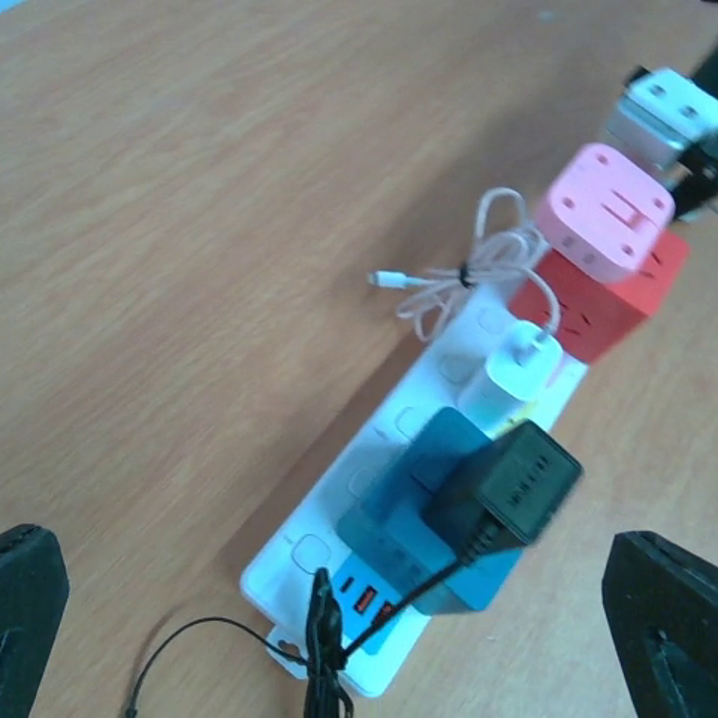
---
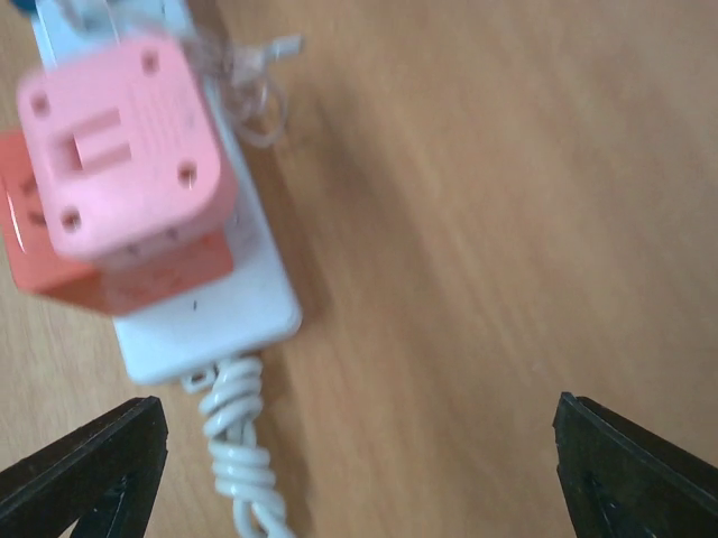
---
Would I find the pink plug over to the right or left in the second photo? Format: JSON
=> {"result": "left"}
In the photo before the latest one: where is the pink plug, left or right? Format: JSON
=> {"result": "right"}
